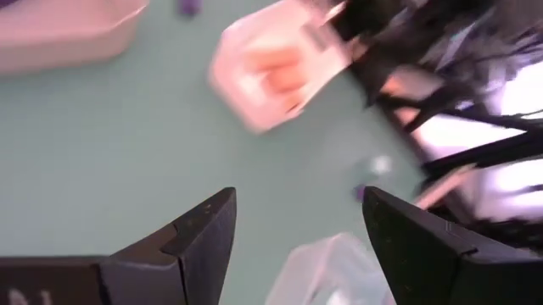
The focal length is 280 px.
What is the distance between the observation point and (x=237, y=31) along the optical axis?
0.34 metres

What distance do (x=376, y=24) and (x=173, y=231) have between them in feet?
1.70

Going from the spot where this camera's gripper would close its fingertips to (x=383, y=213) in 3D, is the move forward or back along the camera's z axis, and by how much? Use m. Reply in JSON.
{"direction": "back", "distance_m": 0.021}

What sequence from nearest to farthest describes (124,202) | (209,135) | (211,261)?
(211,261) < (124,202) < (209,135)

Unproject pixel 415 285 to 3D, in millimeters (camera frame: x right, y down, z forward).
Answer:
(38, 35, 73)

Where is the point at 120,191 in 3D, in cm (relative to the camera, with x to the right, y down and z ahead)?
(-15.8, 3.7, 28.3)

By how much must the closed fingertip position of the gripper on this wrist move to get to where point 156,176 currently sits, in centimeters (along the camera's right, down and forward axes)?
(-14.1, 0.5, 19.7)

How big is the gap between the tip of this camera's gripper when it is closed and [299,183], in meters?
0.31

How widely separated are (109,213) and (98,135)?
0.269 feet

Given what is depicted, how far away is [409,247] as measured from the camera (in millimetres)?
75

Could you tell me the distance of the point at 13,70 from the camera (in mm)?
258

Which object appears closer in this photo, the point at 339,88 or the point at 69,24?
the point at 69,24

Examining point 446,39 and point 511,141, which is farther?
point 511,141

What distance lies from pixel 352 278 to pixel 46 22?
482mm

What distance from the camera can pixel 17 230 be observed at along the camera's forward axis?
23.2 centimetres

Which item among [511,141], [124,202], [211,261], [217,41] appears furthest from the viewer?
[511,141]

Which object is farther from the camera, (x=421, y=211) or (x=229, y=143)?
(x=229, y=143)

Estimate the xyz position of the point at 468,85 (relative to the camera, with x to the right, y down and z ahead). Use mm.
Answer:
(218, -77, 304)

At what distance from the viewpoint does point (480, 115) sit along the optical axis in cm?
48.6

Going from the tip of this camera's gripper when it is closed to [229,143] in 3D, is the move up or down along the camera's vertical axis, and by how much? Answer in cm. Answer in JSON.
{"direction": "up", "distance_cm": 3.5}

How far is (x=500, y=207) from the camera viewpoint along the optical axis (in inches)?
25.49

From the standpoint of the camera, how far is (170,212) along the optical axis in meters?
0.30

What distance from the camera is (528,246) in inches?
22.67

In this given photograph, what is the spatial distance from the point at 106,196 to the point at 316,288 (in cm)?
28.3

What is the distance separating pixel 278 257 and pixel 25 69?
13.47 inches

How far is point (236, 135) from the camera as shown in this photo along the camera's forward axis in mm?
381
